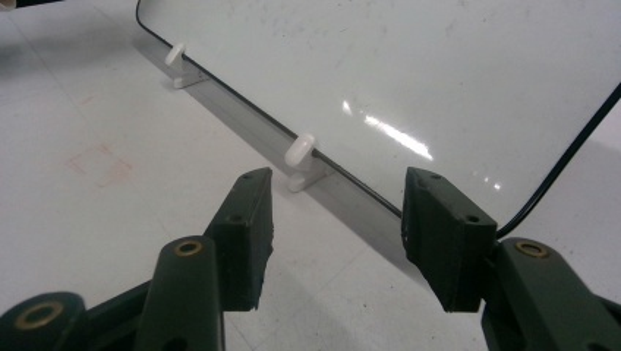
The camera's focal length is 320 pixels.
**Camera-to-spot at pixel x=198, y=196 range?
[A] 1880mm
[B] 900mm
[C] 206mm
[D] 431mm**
C

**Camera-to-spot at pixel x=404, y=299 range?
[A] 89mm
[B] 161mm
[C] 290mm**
B

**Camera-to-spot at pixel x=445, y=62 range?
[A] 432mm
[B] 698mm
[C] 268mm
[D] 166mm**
D

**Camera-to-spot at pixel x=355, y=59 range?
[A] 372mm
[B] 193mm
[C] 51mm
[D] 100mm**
B

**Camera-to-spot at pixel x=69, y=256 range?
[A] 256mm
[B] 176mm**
B

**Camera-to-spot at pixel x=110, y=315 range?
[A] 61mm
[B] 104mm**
A

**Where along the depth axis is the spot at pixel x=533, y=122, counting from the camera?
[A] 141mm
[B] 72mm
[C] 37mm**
A

